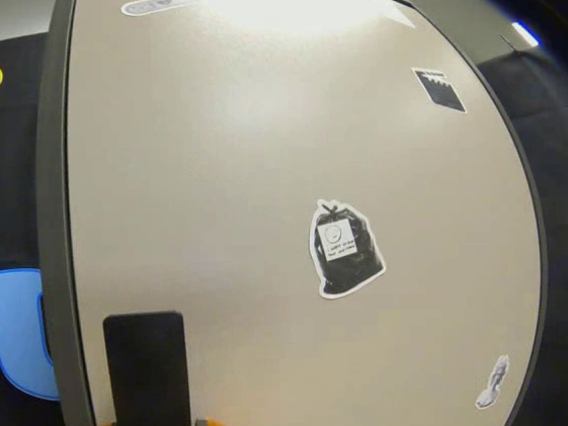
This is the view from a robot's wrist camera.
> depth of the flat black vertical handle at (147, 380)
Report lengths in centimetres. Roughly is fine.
9 centimetres.
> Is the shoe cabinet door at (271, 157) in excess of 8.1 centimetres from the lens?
Yes.
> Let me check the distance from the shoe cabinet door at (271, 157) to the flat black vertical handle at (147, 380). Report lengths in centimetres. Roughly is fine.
13 centimetres.
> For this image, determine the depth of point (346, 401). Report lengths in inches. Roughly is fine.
6 inches.
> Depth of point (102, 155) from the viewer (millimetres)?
134 millimetres.
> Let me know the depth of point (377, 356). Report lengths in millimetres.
160 millimetres.
